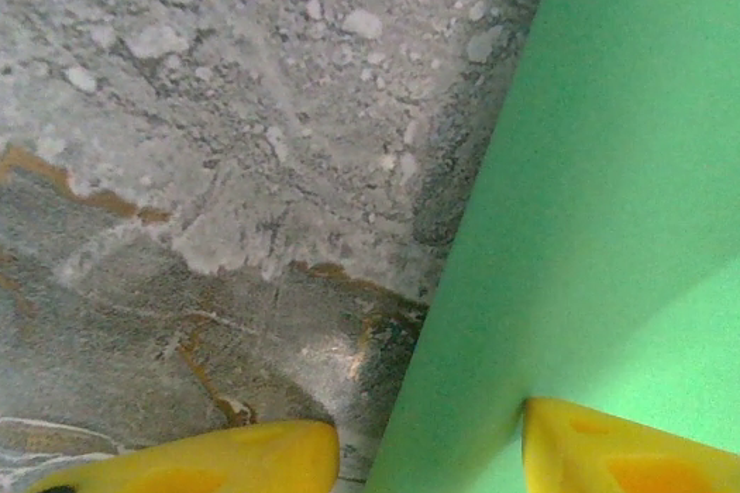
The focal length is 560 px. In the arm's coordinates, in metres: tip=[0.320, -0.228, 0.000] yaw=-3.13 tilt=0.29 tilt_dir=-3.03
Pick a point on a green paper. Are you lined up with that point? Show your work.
Green paper: pixel (647, 264)
Spot straight below the gripper: (410, 429)
Offset right in the image ≈ 0.041 m
Offset up in the image ≈ 0.026 m
Image right, in the arm's axes = (cos(yaw), sin(yaw)) = (cos(-3.13), sin(-3.13)) = (-1.000, -0.012)
Image up, in the arm's axes = (-sin(yaw), cos(yaw)) = (0.012, -1.000)
Move = offset right × image right + offset up × image up = 0.041 × (-1.000, -0.012) + 0.026 × (0.012, -1.000) = (-0.041, -0.026) m
Target = tip + move = (0.320, -0.228) + (-0.041, -0.026) = (0.279, -0.254) m
Length of the move = √((-0.041)² + (-0.026)²) = 0.049 m
Lined up (within 0.02 m)? 0.049 ≥ 0.02, so no
